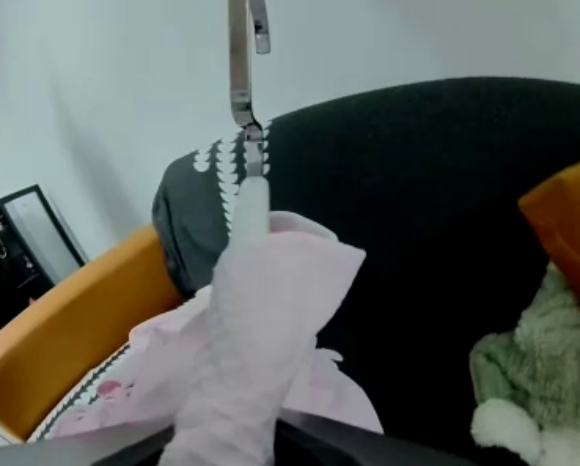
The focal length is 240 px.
**Roughly how far is the spot at pixel x=217, y=120 from the spot at pixel x=376, y=82 in the actual scene?
a) 0.567 m b) 0.405 m c) 0.289 m**
c

**In this picture, how far from the camera is the spot at pixel x=429, y=151?
a) 0.539 m b) 0.369 m c) 0.253 m d) 0.788 m**
c

**Between the spot at pixel x=153, y=110 and the spot at pixel x=137, y=236, what's the distance?
a) 0.208 m b) 0.140 m c) 0.310 m d) 0.094 m**
c

**Distance between the spot at pixel x=55, y=184 and the spot at pixel x=30, y=153 please
a) 0.280 m b) 0.412 m**
b

